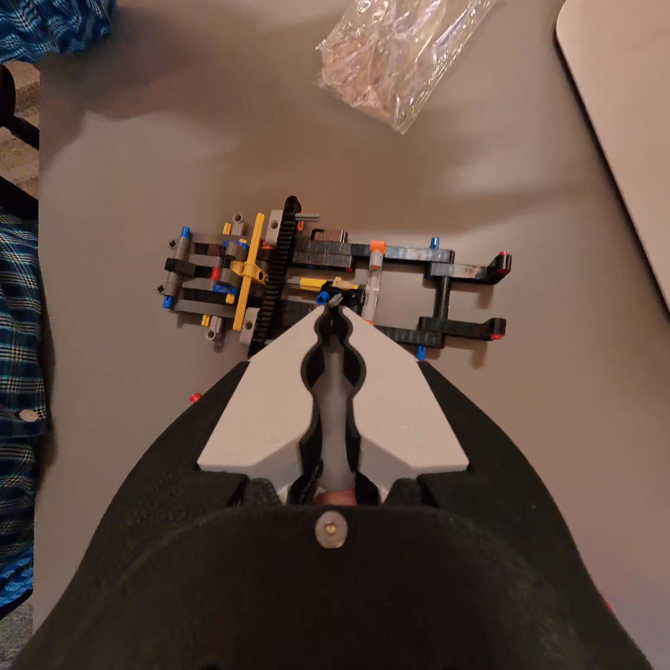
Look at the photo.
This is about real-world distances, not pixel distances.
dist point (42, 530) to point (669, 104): 47.0 centimeters
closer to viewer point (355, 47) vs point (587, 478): point (587, 478)
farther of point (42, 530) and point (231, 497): point (42, 530)
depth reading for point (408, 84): 18.4 centimeters
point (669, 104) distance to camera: 15.0 centimeters
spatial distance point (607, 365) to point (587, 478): 5.8 centimeters
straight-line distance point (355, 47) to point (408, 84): 4.9 centimeters
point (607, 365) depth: 14.6 centimeters
